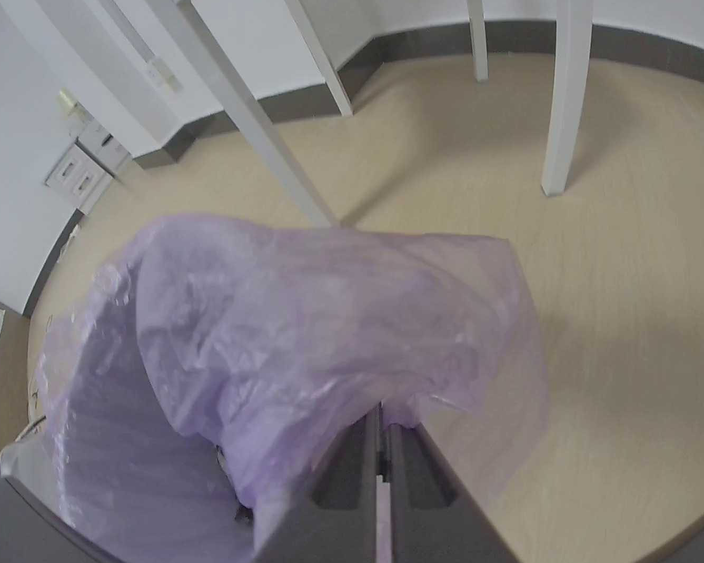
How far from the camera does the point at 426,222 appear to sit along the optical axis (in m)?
0.369

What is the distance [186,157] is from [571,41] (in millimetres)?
1244

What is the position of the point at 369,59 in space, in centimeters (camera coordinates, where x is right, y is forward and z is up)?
(3.6, 62.4, 62.0)

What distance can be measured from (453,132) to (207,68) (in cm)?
40.4

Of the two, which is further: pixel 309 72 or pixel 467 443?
pixel 309 72

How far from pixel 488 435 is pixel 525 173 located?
352 millimetres

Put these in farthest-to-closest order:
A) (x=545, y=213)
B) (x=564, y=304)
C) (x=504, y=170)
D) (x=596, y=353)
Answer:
(x=504, y=170)
(x=545, y=213)
(x=564, y=304)
(x=596, y=353)

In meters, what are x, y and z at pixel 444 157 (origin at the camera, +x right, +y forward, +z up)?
(0.152, 0.411, 0.206)

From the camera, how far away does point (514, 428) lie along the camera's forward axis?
0.221 meters

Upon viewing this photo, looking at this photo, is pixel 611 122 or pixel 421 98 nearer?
pixel 611 122

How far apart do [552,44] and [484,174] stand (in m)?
0.500

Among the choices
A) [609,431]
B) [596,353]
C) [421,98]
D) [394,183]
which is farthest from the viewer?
[421,98]

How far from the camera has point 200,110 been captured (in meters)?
0.827

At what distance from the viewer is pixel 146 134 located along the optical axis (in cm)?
87.8

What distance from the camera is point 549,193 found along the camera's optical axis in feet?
0.992

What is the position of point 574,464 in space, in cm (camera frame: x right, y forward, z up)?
(20.5, 18.1, -18.0)

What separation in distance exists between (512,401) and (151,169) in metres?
1.667

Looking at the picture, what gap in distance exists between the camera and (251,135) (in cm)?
26.5

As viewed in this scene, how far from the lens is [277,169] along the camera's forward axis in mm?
307

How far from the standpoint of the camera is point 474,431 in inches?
8.98

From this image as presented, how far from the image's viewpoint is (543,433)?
20.8 centimetres

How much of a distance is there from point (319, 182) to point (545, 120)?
1.445ft

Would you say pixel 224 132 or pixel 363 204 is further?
pixel 224 132
